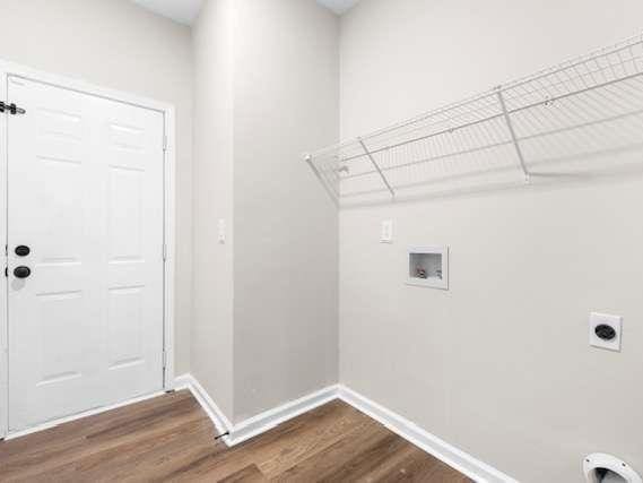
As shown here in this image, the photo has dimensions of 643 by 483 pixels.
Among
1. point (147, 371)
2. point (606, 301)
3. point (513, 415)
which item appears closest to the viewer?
point (606, 301)

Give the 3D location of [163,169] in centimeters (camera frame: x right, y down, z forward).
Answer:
(-114, -52, 215)

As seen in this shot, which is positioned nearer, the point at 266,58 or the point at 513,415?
the point at 513,415

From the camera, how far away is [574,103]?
3.78 ft

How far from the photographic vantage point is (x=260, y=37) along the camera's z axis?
1.76 m

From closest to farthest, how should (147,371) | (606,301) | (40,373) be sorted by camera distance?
(606,301), (40,373), (147,371)

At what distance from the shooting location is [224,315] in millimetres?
1760

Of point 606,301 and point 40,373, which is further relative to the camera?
point 40,373

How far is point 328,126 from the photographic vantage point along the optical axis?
6.83 ft

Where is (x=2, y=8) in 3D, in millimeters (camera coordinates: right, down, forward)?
(-1733, -1266, 1613)

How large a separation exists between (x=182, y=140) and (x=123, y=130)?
373mm

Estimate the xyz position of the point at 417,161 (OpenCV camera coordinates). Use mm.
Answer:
(523, -440, 1666)

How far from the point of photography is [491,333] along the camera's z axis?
1384mm

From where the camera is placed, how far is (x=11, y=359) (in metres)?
1.65

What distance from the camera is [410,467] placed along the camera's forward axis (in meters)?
1.47

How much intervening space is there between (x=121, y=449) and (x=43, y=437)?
1.66 ft

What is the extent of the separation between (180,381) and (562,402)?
89.2 inches

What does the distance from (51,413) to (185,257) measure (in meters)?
1.18

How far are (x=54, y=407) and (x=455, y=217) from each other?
8.28 feet

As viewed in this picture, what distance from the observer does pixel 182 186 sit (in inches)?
87.9

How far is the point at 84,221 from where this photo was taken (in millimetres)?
1851

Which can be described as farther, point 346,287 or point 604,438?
point 346,287

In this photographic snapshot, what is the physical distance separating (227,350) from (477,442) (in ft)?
4.38
